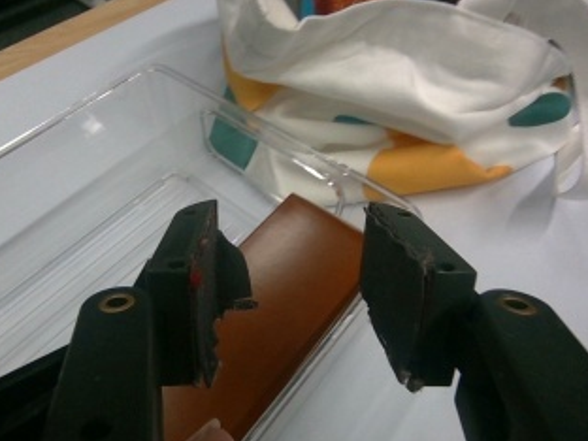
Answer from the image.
**Question:** Please identify which of the brown block at 283,308 and the spot at pixel 29,42 is nearest the camera.
[A] the brown block at 283,308
[B] the spot at pixel 29,42
**Answer:** [A] the brown block at 283,308

**Question:** Where along the depth axis is the spot at pixel 423,70, counting from the camera?
[A] 113 millimetres
[B] 221 millimetres
**Answer:** [B] 221 millimetres

**Question:** need distance the spot at pixel 555,281 to the brown block at 283,308
[A] 168 millimetres
[B] 81 millimetres
[C] 56 millimetres
[D] 116 millimetres
**Answer:** [A] 168 millimetres

